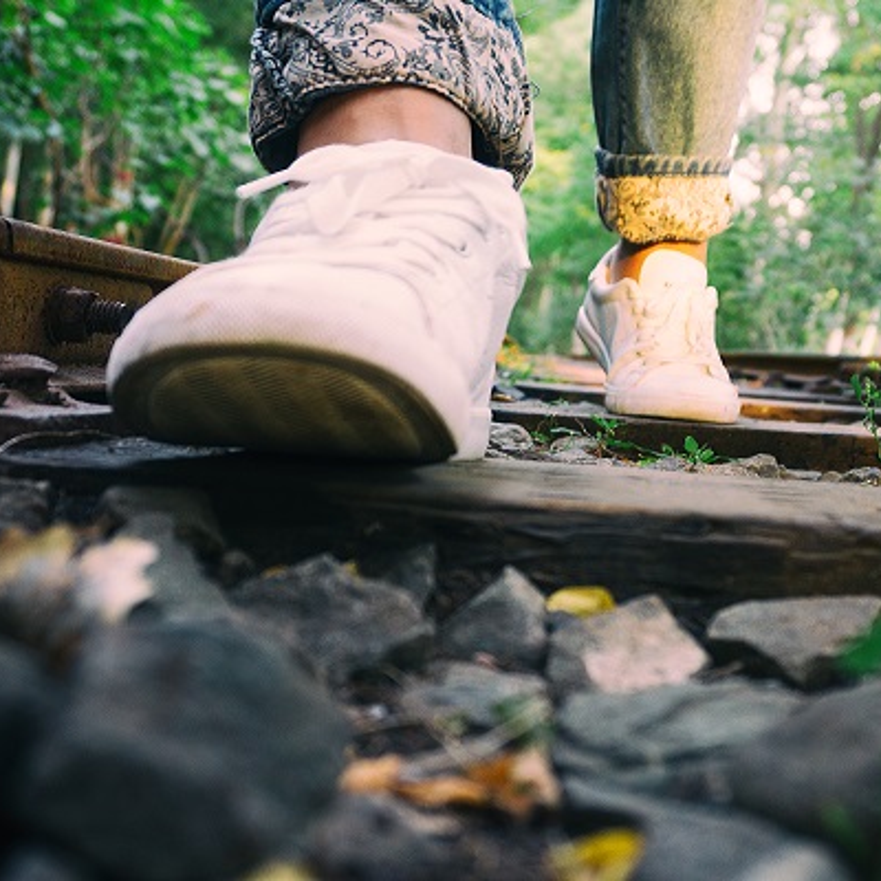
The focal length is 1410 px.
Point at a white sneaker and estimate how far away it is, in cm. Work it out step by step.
Pixel: (340, 313)
Endpoints: (124, 419), (525, 225)
Size in the image = √((525 − 124)² + (419 − 225)²) = 445 px
Actual size ≈ 14.8 cm
Distance from the camera = focal length × actual size / size in the image = 1410 × 14.8 / 445 = 46.9 cm
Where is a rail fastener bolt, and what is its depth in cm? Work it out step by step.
Pixel: (82, 316)
Endpoints: (45, 316), (135, 313)
Size in the image = √((135 − 45)² + (316 − 313)²) = 90 px
Actual size ≈ 4.2 cm
Distance from the camera = focal length × actual size / size in the image = 1410 × 4.2 / 90 = 65.8 cm
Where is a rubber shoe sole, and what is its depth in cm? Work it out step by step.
Pixel: (278, 404)
Endpoints: (115, 382), (446, 426)
Size in the image = √((446 − 115)² + (426 − 382)²) = 334 px
Actual size ≈ 10.8 cm
Distance from the camera = focal length × actual size / size in the image = 1410 × 10.8 / 334 = 45.6 cm
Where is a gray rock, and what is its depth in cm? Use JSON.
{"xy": [864, 756], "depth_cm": 32.9}
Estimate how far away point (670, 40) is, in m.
0.751
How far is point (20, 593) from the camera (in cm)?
34.6
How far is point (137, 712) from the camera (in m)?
0.303
